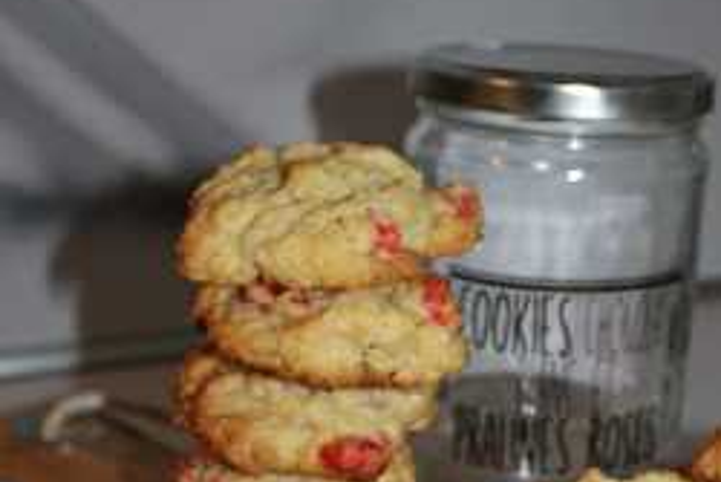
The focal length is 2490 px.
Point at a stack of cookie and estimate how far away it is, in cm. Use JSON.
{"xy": [304, 359], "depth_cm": 59.9}
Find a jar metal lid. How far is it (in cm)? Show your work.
Position in the image: (563, 85)
Endpoints: (413, 73), (713, 93)
Apparent size = sqrt((713 - 413)^2 + (93 - 73)^2) = 301 px
Physical size: about 8.1 cm
Depth = focal length * physical size / apparent size = 2490 * 8.1 / 301 = 67.0 cm
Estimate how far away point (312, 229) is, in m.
0.60
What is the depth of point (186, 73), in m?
0.84
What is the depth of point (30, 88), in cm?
81.4
